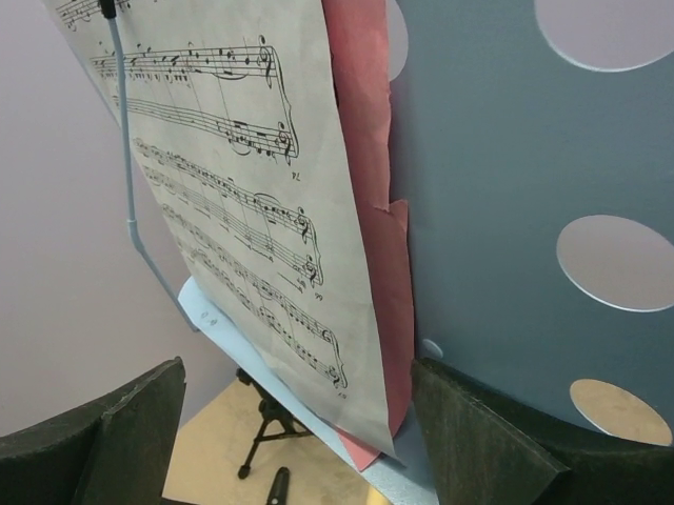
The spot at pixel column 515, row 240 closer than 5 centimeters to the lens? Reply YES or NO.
NO
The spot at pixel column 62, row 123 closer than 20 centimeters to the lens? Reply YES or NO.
NO
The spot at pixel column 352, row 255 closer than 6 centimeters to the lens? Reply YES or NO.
NO
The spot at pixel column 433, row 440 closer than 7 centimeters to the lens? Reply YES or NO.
NO
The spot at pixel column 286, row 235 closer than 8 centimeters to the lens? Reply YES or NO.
NO
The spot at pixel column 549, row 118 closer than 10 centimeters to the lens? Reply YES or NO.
YES
